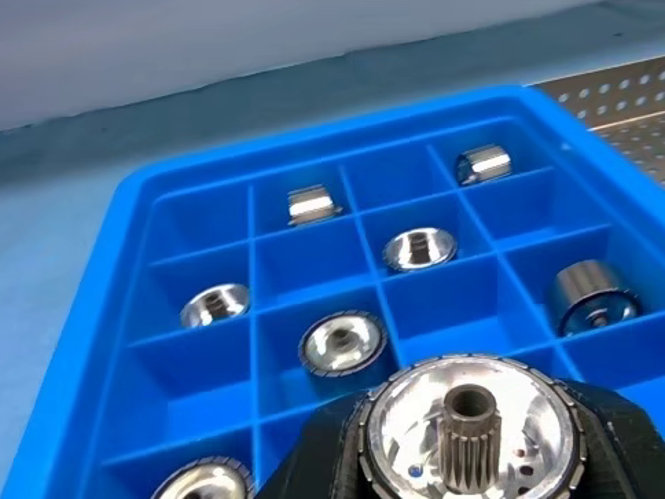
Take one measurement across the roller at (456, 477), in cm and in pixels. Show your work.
Real size ~ 3.1 cm
Edges: (366, 482), (583, 470)
Size in pixels = sqrt((583 - 366)**2 + (482 - 470)**2) = 217 px
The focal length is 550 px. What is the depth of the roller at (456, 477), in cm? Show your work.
Depth = focal length * real size / size in pixels = 550 * 3.1 / 217 = 7.9 cm
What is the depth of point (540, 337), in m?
0.195
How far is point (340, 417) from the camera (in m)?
0.086
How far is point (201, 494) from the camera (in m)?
0.165
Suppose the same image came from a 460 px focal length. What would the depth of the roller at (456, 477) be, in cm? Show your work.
Depth = focal length * real size / size in pixels = 460 * 3.1 / 217 = 6.6 cm
